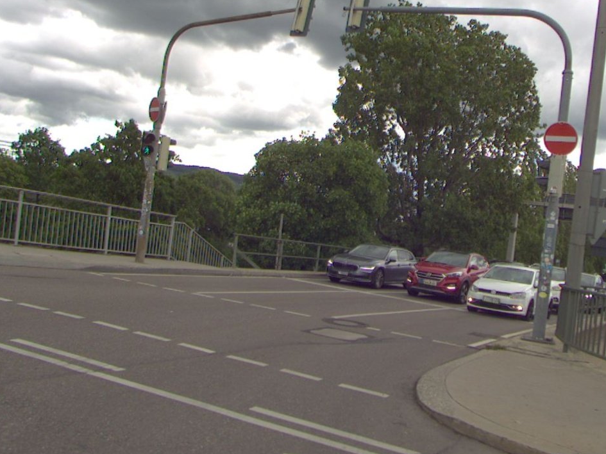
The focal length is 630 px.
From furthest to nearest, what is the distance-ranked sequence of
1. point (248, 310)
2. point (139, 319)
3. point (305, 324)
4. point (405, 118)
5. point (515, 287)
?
point (405, 118), point (515, 287), point (248, 310), point (305, 324), point (139, 319)

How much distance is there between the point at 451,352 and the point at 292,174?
23.2 meters

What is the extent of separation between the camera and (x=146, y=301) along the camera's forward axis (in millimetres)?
10666

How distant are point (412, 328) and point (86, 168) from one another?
51.2ft

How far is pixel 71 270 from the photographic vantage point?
14.0 m

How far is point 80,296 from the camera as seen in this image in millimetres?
10359

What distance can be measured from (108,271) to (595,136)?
1076 centimetres

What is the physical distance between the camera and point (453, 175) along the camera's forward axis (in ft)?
144

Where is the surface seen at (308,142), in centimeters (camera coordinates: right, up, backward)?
(32, 421, -3271)

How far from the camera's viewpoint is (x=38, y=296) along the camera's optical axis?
385 inches

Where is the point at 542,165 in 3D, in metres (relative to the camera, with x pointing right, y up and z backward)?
(28.71, 7.10, -73.84)

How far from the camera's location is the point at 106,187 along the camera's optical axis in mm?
23002

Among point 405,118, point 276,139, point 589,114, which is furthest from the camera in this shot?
point 405,118

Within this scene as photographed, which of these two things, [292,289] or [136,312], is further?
[292,289]

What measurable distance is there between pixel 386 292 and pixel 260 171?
48.0 feet

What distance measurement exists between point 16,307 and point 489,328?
29.6 ft

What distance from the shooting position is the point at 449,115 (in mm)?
49935

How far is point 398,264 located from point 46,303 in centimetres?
1454

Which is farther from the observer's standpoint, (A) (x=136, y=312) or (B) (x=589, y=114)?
(B) (x=589, y=114)

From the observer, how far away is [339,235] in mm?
31864

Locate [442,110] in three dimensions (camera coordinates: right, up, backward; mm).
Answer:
(10570, 8475, -47143)

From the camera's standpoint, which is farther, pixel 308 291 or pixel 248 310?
pixel 308 291

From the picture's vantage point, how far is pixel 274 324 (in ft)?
32.6
